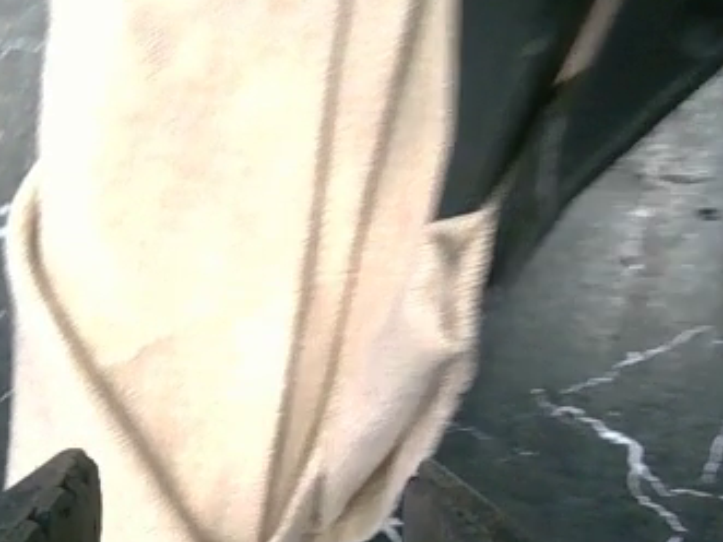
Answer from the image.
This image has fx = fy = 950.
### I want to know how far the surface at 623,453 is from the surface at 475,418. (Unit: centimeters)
3.6

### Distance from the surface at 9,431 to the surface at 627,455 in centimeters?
15.7

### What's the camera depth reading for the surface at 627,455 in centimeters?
23.3

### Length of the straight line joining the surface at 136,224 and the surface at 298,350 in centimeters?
5.0

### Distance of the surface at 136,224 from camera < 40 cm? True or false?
True

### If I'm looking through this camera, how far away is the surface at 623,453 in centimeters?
23.3

